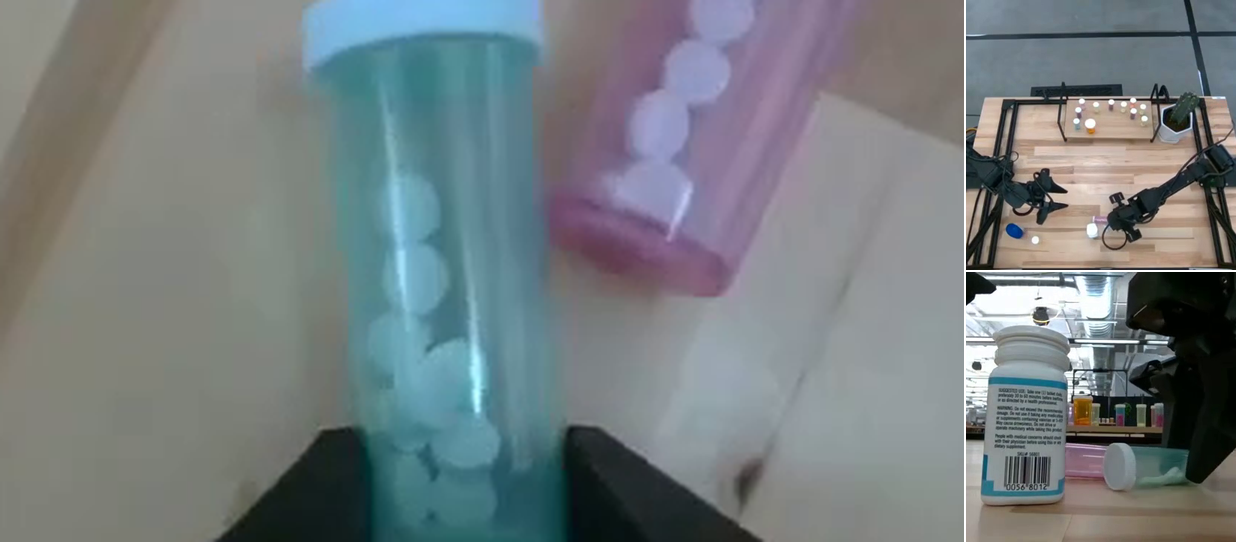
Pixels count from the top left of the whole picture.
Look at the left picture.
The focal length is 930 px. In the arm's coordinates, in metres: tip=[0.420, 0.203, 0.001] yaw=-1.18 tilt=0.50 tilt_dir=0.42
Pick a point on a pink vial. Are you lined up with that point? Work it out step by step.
Pink vial: pixel (747, 27)
Spot straight below the gripper: (448, 472)
Offset right in the picture ~ 0.036 m
Offset up in the picture ~ 0.052 m
Picture right, in the arm's axes = (cos(yaw), sin(yaw)) = (cos(-1.18), sin(-1.18)) = (0.381, -0.925)
Picture up, in the arm's axes = (-sin(yaw), cos(yaw)) = (0.925, 0.381)
Move = offset right * picture right + offset up * picture up = 0.036 * (0.381, -0.925) + 0.052 * (0.925, 0.381) = (0.062, -0.013) m
Goal = tip + move = (0.420, 0.203) + (0.062, -0.013) = (0.482, 0.190) m
Length of the move = sqrt(0.062**2 + (-0.013)**2) = 0.063 m
Lined up (within 0.02 m)? 0.063 >= 0.02, so no
